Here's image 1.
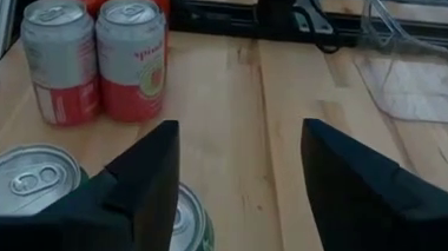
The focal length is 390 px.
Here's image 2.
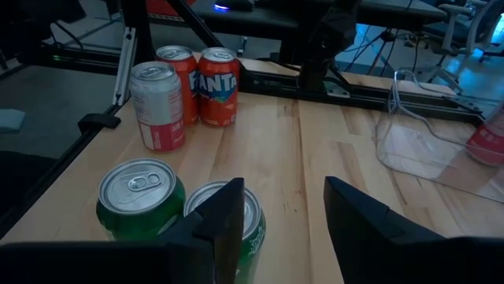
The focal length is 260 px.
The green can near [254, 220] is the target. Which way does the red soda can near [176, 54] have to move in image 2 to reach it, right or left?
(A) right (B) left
(A)
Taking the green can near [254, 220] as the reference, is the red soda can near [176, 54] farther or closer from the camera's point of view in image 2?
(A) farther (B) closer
(A)
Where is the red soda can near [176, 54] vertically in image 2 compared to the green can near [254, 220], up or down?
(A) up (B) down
(A)
